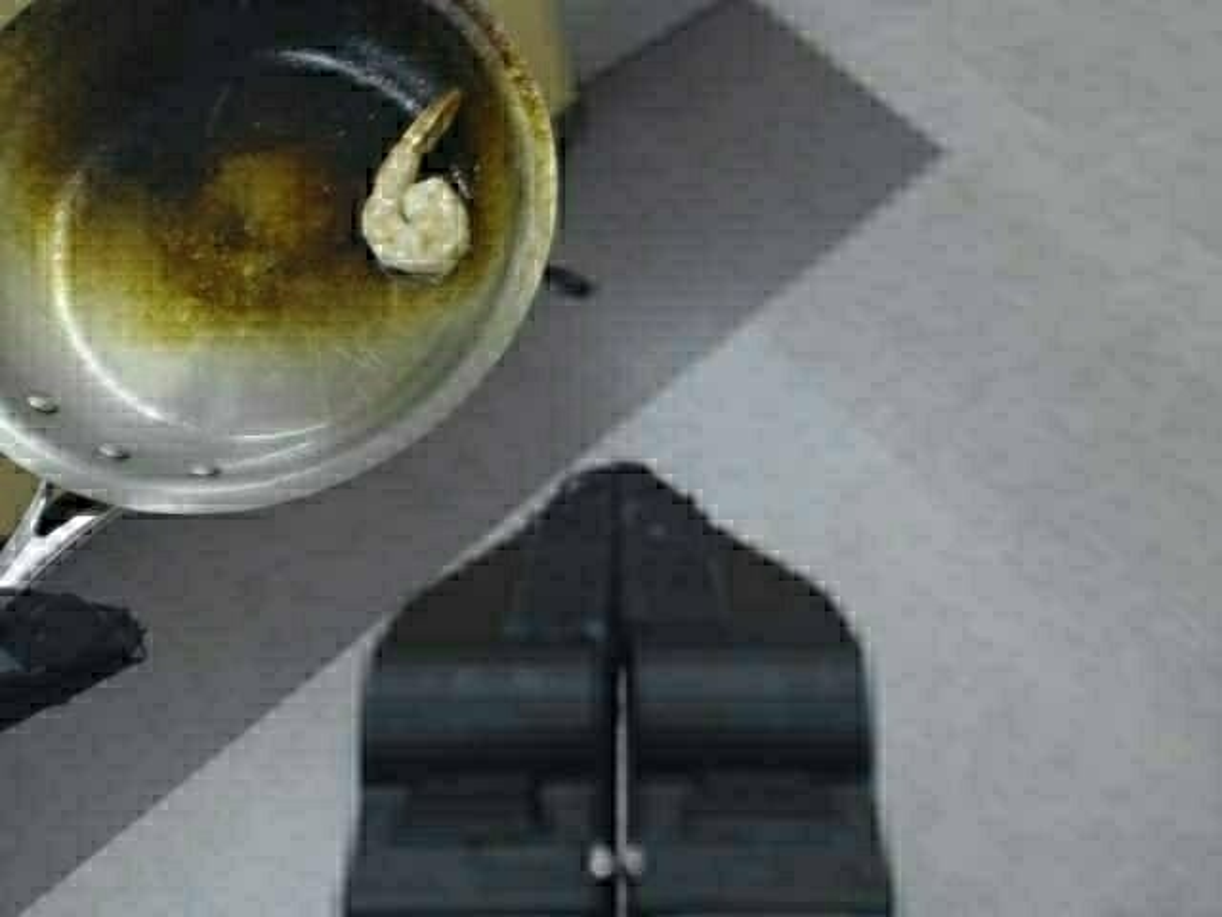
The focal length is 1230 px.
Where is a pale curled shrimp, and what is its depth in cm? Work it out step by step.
Pixel: (413, 220)
Opposite edges: (409, 128), (419, 275)
Size in the image = √((419 - 409)² + (275 - 128)²) = 147 px
Real size ≈ 4.9 cm
Depth = focal length · real size / size in the image = 1230 · 4.9 / 147 = 41.0 cm
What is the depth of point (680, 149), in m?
1.353
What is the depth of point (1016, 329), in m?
1.233
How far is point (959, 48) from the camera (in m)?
1.363
